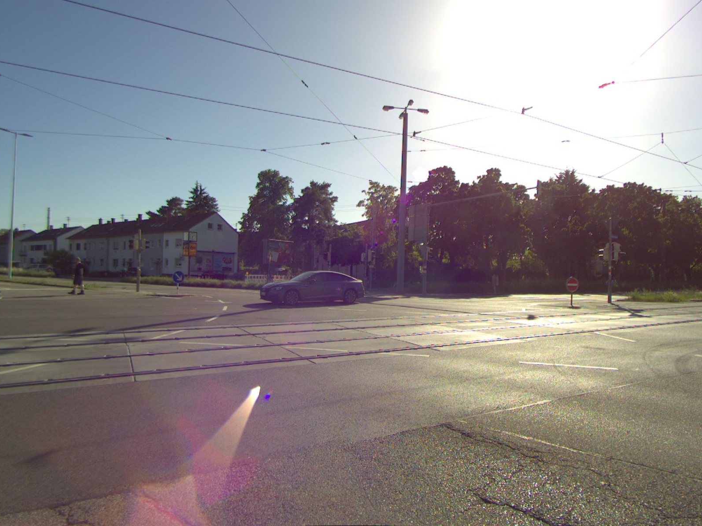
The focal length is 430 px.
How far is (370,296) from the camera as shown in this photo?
67.8 ft

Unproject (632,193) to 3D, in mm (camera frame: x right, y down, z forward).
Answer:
(32923, -7842, 50344)

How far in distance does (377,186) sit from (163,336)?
166 ft

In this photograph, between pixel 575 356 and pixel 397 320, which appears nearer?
pixel 575 356

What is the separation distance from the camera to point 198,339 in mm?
8453

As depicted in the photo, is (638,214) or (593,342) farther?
(638,214)

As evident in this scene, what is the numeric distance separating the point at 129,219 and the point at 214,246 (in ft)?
79.2

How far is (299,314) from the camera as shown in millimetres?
13165

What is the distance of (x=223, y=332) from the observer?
30.7 feet

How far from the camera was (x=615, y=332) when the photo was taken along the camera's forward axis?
32.7 feet

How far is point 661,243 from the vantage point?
58.5 meters

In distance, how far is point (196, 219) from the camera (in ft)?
205

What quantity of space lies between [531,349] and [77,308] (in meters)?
13.3

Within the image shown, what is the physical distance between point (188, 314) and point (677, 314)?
15.9 metres

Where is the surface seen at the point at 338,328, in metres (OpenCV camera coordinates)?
(-0.30, 1.50, 10.38)

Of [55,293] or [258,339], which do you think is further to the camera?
[55,293]

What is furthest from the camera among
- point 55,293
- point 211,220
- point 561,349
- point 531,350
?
point 211,220

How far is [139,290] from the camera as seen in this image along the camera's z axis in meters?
22.0

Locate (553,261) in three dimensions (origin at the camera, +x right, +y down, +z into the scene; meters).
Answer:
(31.48, -0.14, 66.90)

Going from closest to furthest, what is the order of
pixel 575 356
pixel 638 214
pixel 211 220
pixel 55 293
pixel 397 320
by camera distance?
1. pixel 575 356
2. pixel 397 320
3. pixel 55 293
4. pixel 638 214
5. pixel 211 220

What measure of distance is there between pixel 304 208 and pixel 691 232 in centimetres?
5376

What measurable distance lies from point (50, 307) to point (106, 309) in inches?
72.0

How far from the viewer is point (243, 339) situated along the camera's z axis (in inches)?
341
